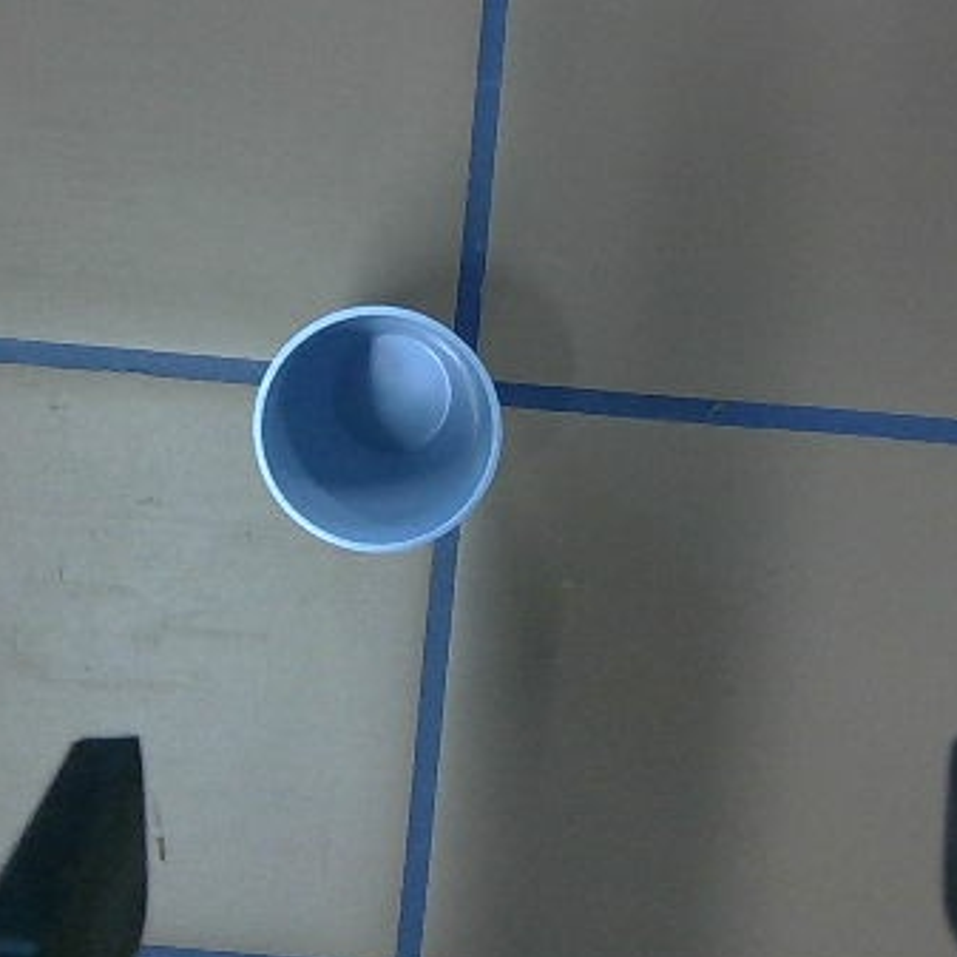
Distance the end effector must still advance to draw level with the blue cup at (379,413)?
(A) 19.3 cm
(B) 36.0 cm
B
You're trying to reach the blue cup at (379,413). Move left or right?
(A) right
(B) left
B
